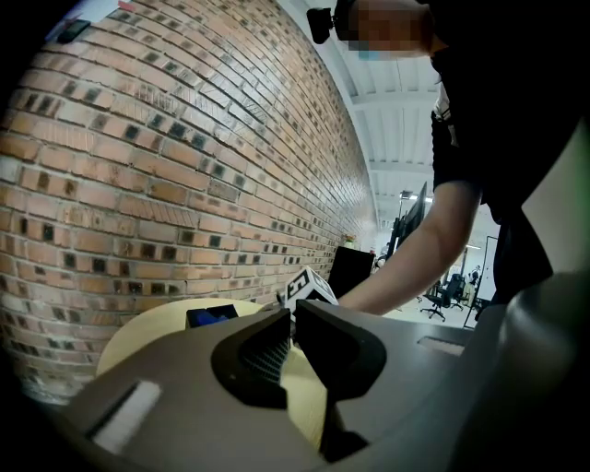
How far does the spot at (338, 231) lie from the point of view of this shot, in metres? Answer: 1.54 metres
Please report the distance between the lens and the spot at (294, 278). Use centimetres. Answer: 26 centimetres
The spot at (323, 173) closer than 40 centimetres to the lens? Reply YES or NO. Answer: NO
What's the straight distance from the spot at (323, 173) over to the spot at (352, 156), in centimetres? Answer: 84 centimetres
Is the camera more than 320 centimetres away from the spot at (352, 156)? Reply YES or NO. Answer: NO
